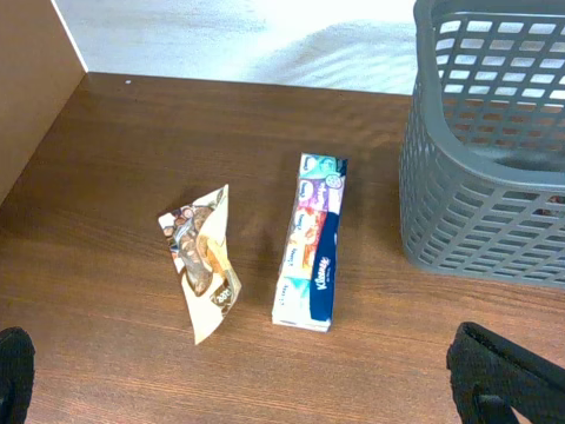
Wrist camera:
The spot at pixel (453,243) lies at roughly 46 centimetres from the camera.
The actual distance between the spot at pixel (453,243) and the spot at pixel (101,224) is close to 52 centimetres.
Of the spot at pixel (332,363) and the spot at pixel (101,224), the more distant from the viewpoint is the spot at pixel (101,224).
